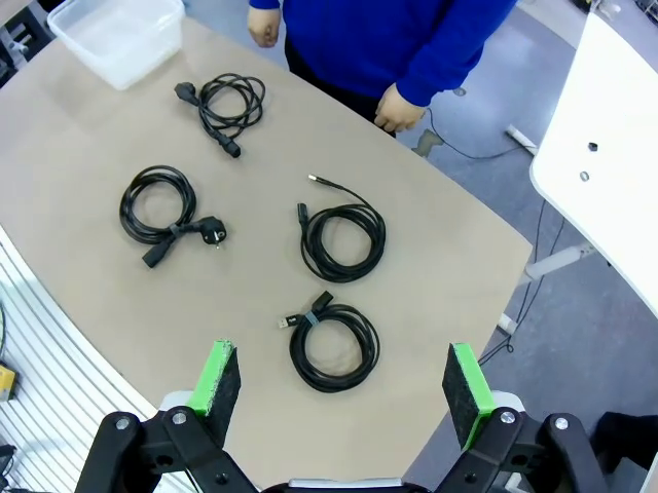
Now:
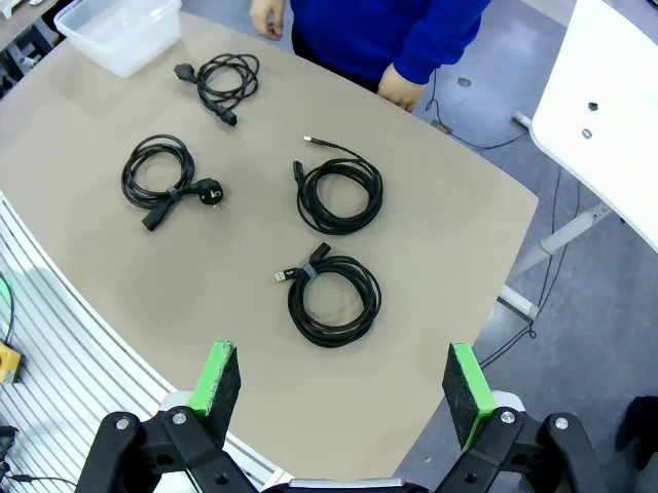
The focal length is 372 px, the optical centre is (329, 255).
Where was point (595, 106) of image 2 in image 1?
[595, 147]
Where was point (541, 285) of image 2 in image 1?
[521, 301]
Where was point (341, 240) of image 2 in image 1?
[343, 288]
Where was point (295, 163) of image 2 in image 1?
[300, 205]
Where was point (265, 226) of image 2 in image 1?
[268, 269]
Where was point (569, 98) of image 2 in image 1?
[570, 138]
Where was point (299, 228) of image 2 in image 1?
[302, 274]
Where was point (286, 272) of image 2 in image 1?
[288, 319]
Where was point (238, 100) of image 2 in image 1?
[241, 128]
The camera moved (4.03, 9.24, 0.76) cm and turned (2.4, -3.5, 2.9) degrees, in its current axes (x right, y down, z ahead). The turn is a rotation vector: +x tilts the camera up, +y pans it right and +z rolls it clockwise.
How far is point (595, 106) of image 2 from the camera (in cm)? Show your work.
In image 1: (595, 147)
Lens distortion: too large to triangulate
Depth by eye ~ 72.1 cm
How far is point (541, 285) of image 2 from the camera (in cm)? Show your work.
In image 1: (521, 301)
Lens distortion: too large to triangulate
Depth by eye ~ 150.7 cm
